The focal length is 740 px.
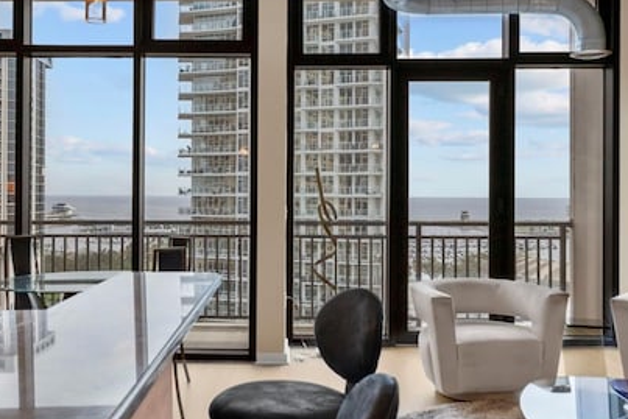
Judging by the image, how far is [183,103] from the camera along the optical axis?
5962 mm

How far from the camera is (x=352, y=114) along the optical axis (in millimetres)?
6413

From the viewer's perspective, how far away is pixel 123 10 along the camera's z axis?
19.2ft

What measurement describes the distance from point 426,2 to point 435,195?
1.65 metres

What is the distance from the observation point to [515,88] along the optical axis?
21.0ft

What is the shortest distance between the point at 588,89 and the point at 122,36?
3969 millimetres

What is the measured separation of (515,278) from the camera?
6.56 metres

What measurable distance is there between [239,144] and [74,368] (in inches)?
189

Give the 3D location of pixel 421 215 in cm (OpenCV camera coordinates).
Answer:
(92, 5, 646)

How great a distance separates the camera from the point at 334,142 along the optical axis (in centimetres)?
643

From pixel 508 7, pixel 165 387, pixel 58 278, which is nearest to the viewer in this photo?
pixel 165 387

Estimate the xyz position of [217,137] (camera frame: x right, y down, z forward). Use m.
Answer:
(-0.79, -0.59, 5.98)

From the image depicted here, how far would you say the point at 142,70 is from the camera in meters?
5.86

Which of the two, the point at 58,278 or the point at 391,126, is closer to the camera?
the point at 58,278

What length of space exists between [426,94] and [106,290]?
4516 millimetres

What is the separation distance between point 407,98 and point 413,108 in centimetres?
10

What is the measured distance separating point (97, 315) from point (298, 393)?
81 centimetres

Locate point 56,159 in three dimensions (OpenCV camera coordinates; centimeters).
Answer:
(-211, -41, 592)

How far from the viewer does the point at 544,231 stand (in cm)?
657

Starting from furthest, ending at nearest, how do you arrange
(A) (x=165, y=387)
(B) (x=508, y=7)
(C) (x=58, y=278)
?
(B) (x=508, y=7), (C) (x=58, y=278), (A) (x=165, y=387)

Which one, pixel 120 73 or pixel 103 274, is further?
pixel 120 73

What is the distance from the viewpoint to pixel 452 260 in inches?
261

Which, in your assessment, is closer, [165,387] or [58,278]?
[165,387]
